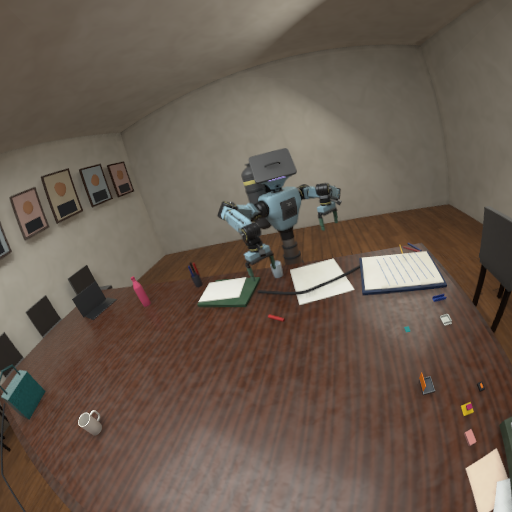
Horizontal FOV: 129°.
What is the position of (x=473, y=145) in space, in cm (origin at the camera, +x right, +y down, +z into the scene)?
(339.4, -172.4, 207.1)

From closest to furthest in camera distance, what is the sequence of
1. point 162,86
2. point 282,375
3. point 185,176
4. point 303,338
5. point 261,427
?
1. point 261,427
2. point 282,375
3. point 303,338
4. point 162,86
5. point 185,176

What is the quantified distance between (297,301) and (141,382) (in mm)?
896

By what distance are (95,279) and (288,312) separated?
3.768 m

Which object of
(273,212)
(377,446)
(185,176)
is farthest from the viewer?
(185,176)

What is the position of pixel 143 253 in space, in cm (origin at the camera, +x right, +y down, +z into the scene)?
(-251.3, -5.6, 465.9)

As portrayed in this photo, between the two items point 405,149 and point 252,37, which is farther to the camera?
point 405,149

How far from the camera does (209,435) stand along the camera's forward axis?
59.6 cm

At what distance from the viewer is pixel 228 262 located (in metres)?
3.840

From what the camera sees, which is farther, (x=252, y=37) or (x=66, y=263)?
(x=66, y=263)

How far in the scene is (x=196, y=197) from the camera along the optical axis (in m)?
4.518

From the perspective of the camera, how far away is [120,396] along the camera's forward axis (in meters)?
0.805

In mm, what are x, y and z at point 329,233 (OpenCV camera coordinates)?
(1256, -385, 3738)

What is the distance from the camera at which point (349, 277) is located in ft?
3.950

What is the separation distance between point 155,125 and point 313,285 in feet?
15.242

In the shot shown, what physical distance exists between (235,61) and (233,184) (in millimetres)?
2324

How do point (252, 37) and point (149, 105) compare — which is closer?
point (252, 37)

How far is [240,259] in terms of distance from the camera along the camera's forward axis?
12.501ft

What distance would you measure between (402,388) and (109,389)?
1.288 m

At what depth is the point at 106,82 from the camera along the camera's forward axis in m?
1.878

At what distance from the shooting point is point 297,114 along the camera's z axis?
339.1 centimetres

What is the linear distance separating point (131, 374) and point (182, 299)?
66.8 cm

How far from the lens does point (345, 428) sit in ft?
1.666
